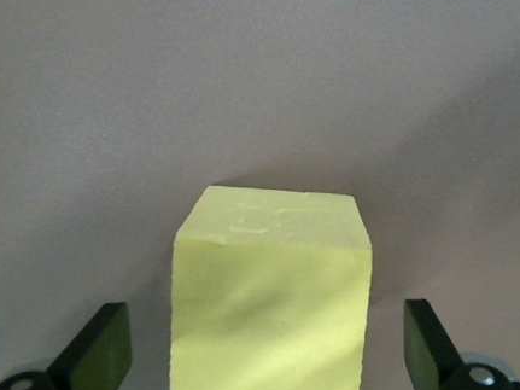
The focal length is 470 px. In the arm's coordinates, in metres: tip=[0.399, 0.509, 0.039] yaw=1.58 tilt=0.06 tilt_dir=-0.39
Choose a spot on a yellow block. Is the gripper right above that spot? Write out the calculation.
Yellow block: pixel (269, 318)
Spot straight below the gripper: (267, 307)
Gap right in the image ~ 0.002 m
Gap up in the image ~ 0.007 m, ignoring height (the point only appears below the landing spot because of the viewpoint)
Image right, in the arm's axes = (cos(yaw), sin(yaw)) = (cos(1.58), sin(1.58)) = (-0.009, 1.000)
Image up, in the arm's axes = (-sin(yaw), cos(yaw)) = (-1.000, -0.009)
Move = gap right * image right + gap up * image up = 0.002 * (-0.009, 1.000) + 0.007 * (-1.000, -0.009) = (-0.007, 0.002) m
Goal = tip + move = (0.399, 0.509) + (-0.007, 0.002) = (0.392, 0.511) m
Distance to move = sqrt((-0.007)**2 + 0.002**2) = 0.007 m
Lined up (within 0.02 m)? 0.007 < 0.02, so yes
